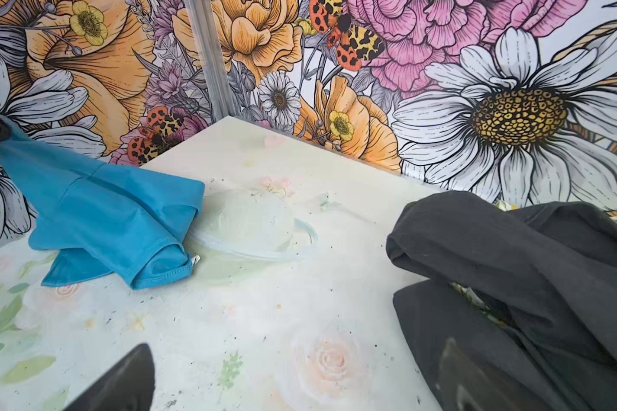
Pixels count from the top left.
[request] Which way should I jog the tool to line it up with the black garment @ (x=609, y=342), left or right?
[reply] That's right.
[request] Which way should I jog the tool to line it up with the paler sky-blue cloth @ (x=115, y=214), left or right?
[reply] That's left.
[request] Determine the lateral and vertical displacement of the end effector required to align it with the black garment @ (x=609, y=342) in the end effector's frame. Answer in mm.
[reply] Go 214 mm to the right and 85 mm down.
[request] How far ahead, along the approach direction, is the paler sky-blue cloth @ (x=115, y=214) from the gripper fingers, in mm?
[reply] Approx. 272 mm.
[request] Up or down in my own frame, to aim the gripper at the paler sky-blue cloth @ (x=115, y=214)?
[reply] The gripper should go down.
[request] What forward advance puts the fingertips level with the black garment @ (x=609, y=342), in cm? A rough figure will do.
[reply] About 7 cm, forward only.
